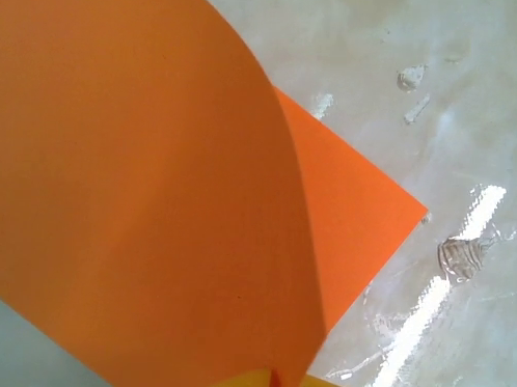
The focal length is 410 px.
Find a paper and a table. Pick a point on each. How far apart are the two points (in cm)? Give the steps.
Paper: pixel (135, 196), depth: about 11.6 cm
Table: pixel (509, 113), depth: about 12.7 cm
Difference in the image plane: about 11.7 cm
Depth difference = 12.7 - 11.6 = 1.1 cm
Straight-line distance = sqrt(difference in the image plane^2 + depth difference^2) = sqrt(11.7^2 + 1.1^2) = 11.8 cm
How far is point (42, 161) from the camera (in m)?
0.115
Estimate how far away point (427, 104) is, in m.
0.125
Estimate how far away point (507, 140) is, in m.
0.127
